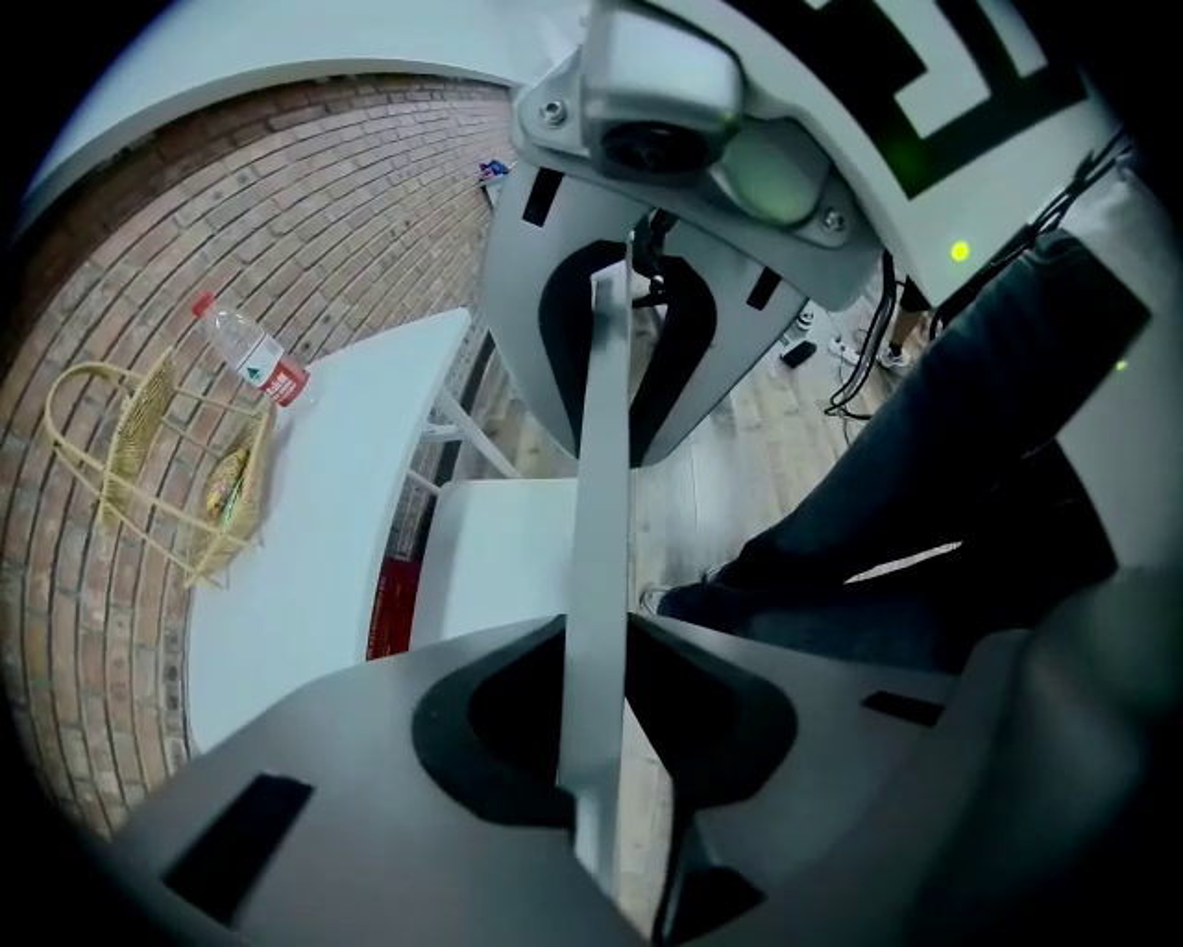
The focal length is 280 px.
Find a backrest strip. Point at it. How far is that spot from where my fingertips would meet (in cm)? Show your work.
Where the fingertips would meet: at (616, 608), depth ≈ 11.0 cm
Backrest strip: at (605, 463), depth ≈ 9.8 cm
Ahead = object depth - fingertip depth = 9.8 - 11.0 = -1.2 cm
Right of the fingertips ≈ -0.5 cm
Down from the fingertips ≈ -5.9 cm
Straight-line distance = sqrt(ahead^2 + right^2 + down^2) = sqrt((-1.2)^2 + (-0.5)^2 + (-5.9)^2) = 6.0 cm
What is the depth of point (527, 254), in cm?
6.8
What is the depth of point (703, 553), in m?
0.85
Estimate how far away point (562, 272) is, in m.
0.08
